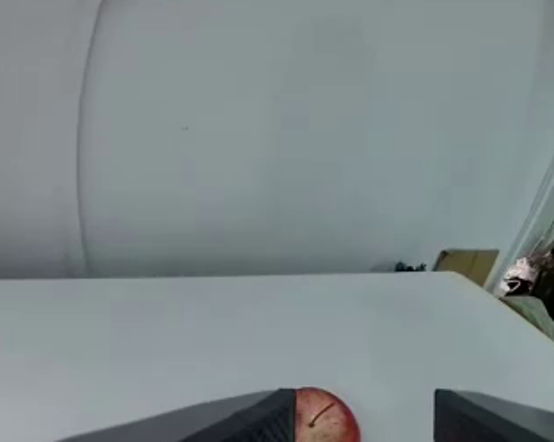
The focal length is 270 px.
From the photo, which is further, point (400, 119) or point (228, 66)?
point (400, 119)

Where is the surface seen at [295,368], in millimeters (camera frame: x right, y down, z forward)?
(13, 162, 273)

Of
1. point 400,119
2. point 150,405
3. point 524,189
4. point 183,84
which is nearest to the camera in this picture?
point 150,405

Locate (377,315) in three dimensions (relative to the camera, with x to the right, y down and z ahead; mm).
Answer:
(151, 146, 376)

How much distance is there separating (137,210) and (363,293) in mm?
410

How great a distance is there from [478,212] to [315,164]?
0.790 m

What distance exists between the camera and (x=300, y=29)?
1.436 feet

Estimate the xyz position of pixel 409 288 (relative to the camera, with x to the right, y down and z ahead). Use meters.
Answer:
(0.256, 0.130, 0.469)

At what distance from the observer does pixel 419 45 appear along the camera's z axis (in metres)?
0.511

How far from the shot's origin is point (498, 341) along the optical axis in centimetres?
33.1

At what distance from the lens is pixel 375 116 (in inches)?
21.77

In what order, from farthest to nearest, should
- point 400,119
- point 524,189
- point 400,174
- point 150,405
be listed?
point 524,189 > point 400,174 > point 400,119 > point 150,405

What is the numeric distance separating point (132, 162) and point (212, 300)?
0.841ft

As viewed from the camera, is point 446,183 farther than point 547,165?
No

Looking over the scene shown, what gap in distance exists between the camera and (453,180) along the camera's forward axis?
0.736 metres

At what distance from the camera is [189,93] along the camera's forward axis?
1.408 ft

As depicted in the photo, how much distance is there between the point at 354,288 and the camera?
44.1 centimetres

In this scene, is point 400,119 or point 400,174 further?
point 400,174

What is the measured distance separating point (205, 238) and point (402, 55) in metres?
0.557

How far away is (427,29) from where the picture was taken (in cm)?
49.8

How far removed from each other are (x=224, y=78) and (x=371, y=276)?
436 millimetres

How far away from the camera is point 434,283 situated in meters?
0.504

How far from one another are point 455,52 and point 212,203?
680 mm
